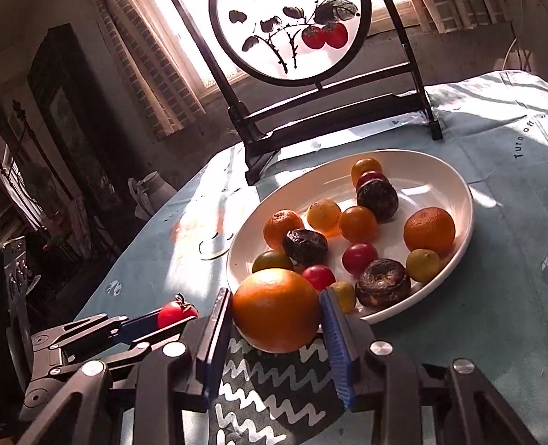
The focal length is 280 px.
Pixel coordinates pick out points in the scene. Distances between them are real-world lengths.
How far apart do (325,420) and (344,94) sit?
3.429ft

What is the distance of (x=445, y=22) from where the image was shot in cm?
55.6

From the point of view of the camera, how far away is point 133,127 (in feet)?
4.765

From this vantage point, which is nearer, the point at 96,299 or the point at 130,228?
the point at 96,299

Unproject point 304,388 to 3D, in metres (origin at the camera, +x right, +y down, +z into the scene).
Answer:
(0.022, 0.125, 0.186)

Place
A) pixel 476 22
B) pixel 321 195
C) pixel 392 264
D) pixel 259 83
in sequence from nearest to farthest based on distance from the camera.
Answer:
pixel 392 264 → pixel 321 195 → pixel 476 22 → pixel 259 83

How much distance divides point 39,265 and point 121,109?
113.12 inches

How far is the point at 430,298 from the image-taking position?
0.190m

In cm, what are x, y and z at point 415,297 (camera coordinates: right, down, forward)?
(9.3, 4.9, 16.4)

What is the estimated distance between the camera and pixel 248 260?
0.317 m

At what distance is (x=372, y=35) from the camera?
2.736 feet

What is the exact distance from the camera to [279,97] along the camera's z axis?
1.105 meters

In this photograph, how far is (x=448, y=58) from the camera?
2.472ft

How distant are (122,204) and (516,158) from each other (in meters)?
1.846

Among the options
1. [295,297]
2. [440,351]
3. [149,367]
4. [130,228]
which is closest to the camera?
[149,367]

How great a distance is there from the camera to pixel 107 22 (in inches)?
34.96

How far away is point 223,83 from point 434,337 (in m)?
0.535

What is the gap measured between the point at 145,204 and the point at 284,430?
1.102 m

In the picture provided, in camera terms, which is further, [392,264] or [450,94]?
[450,94]

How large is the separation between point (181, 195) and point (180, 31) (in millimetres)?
966

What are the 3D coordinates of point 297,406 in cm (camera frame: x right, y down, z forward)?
(1.7, 13.5, 17.6)

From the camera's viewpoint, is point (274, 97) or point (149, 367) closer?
point (149, 367)

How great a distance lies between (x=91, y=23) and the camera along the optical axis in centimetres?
107.4
